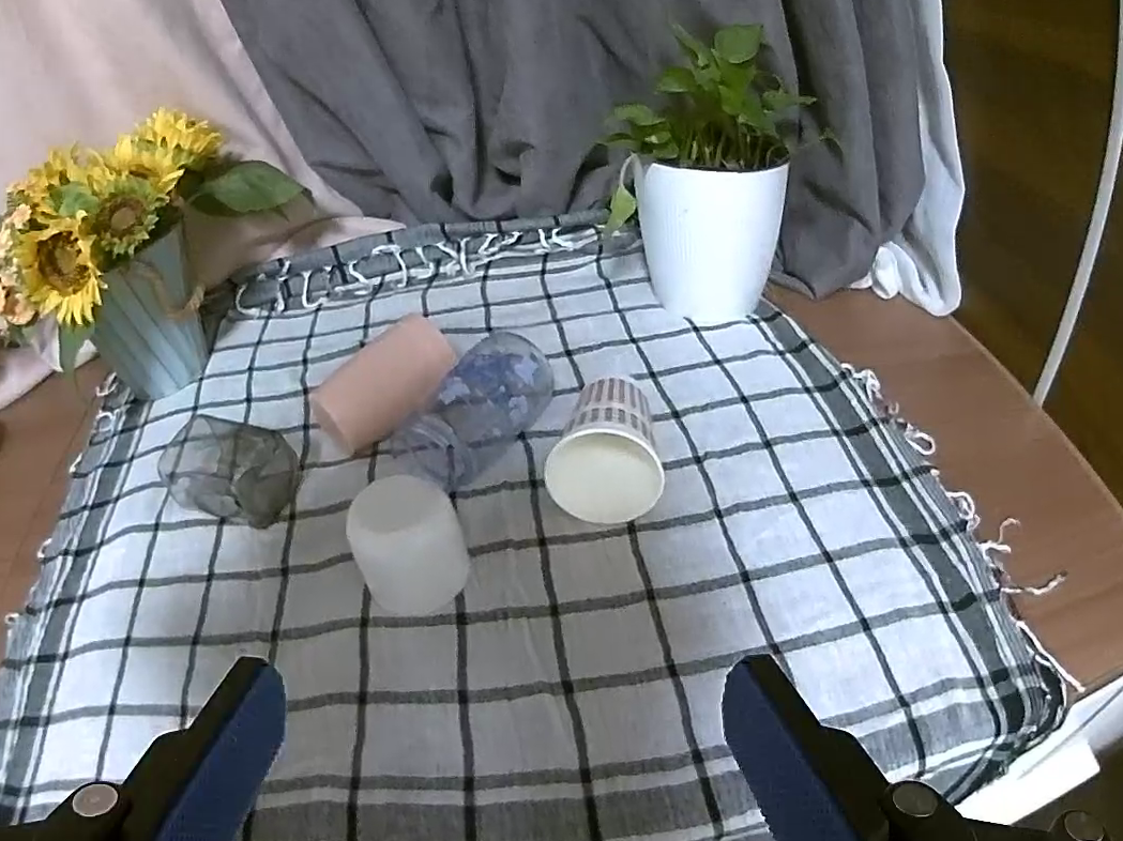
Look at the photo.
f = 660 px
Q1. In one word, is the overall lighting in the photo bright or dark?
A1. Bright

Q2. Camera distance of the potted plant at pixel (713, 211)? Answer in a sentence.
A2. The range from the camera to the potted plant at pixel (713, 211) is 0.493 m.

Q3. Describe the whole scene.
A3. Several cups and cup-like containers, including pink, frosted white, clear and patterned ones, lie or stand on a checked cloth. Behind them are sunflowers in a bluish container on the left and a green plant in a white pot on the right, with grey and pale pink fabric as a backdrop. Two dark gripper fingers with blue pads reach in from the bottom of the view.

Q4. Can you estimate how wide the frosted white cup at pixel (406, 541) actually is? Answer in a sentence.
A4. A grasp on the frosted white cup at pixel (406, 541) requires a jaw opening of about 0.065 m.

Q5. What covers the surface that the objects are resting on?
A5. A white cloth with a dark checked pattern and fringed edges covers the surface.

Q6. will need to grip the paper cup at pixel (606, 454), how wide is it
Answer in a sentence.
A6. Side to side, the width of the paper cup at pixel (606, 454) is about 0.071 m.

